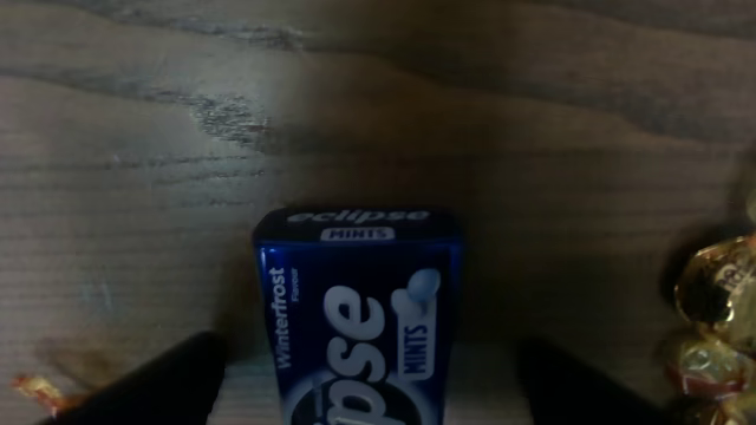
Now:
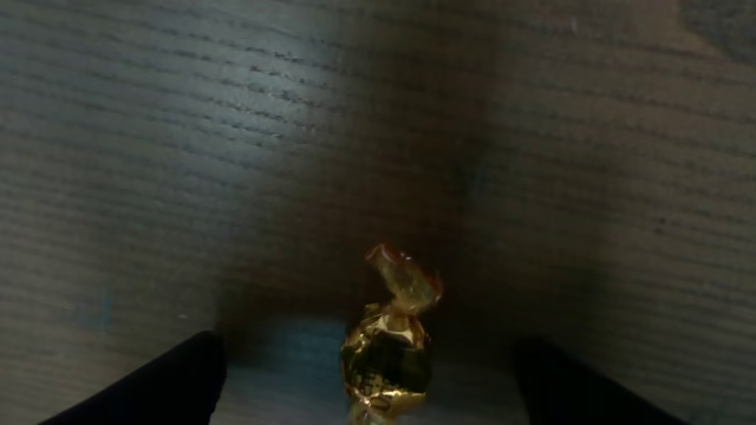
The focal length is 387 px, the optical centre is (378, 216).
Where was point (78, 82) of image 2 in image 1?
out of view
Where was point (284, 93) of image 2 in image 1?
out of view
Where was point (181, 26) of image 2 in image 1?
out of view
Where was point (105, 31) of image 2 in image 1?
out of view
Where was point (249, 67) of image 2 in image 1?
out of view
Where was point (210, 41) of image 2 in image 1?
out of view
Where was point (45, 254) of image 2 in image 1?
out of view
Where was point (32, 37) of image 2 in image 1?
out of view
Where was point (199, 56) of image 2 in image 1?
out of view
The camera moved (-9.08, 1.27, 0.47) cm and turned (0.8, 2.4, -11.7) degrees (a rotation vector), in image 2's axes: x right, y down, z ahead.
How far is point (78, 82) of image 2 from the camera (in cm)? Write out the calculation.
Match in image 1: out of view, so can't triangulate
Estimated depth ~ 8.2 cm
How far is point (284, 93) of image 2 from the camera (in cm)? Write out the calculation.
Match in image 1: out of view, so can't triangulate
Estimated depth ~ 8.2 cm
